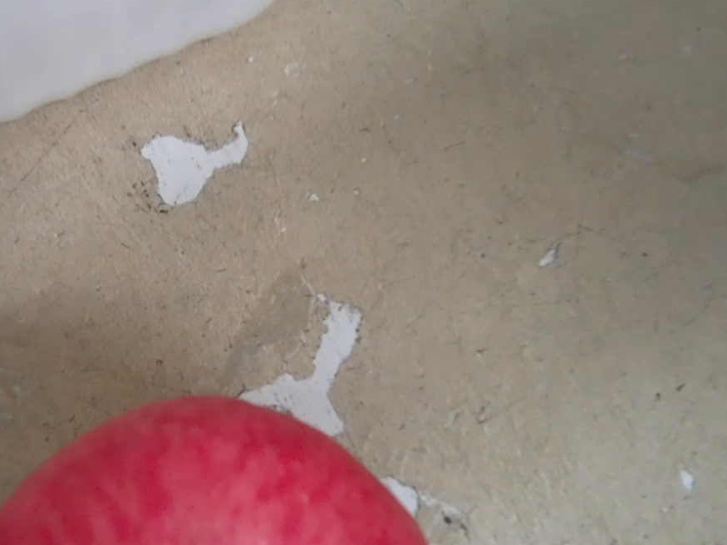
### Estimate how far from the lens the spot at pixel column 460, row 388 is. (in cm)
15.2 cm.

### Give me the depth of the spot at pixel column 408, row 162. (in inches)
6.7 in.

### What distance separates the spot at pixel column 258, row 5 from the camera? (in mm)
160 mm.

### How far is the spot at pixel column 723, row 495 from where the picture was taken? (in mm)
164 mm.

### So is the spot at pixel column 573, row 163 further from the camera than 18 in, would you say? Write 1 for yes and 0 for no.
0

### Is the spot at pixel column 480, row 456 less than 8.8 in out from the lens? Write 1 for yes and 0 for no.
1

